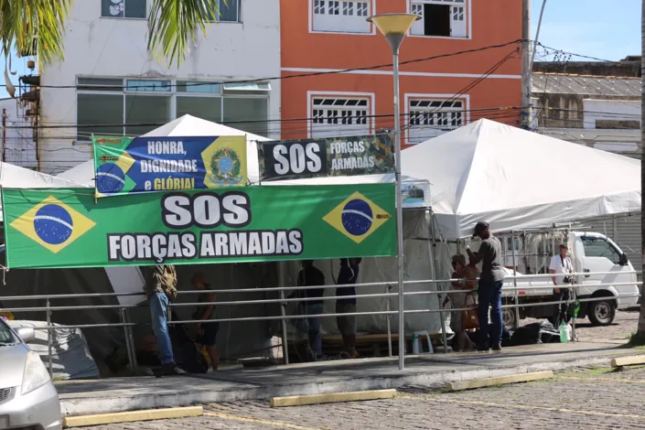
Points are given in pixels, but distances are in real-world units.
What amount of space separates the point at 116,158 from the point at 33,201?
1.15 meters

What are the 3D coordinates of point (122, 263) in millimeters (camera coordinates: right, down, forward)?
(-2554, 624, 12359)

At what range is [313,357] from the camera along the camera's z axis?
14305mm

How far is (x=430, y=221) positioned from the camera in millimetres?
14633

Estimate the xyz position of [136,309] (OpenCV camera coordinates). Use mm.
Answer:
(-2742, 1398, 14312)

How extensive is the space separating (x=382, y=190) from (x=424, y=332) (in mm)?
2937

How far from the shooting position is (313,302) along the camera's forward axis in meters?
14.6

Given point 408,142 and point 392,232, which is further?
point 408,142

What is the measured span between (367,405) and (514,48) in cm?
2219

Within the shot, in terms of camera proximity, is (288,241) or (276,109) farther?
(276,109)

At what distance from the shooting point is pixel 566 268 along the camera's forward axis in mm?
18641

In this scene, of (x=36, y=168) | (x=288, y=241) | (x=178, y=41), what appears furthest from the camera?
(x=36, y=168)

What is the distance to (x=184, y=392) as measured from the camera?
10.3 metres

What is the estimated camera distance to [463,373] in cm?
1189

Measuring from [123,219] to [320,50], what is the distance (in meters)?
17.2

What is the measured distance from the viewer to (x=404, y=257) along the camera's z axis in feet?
51.8

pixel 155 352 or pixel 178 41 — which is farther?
pixel 155 352

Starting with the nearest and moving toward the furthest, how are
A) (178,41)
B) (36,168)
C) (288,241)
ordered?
1. (178,41)
2. (288,241)
3. (36,168)

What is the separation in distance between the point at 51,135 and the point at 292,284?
13182 mm

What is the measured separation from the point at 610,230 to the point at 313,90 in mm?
11212

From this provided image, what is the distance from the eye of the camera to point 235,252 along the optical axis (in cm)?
1291

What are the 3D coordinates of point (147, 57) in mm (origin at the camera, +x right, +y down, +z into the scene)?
(-4844, -4375, 26875)

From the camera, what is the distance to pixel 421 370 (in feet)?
39.5
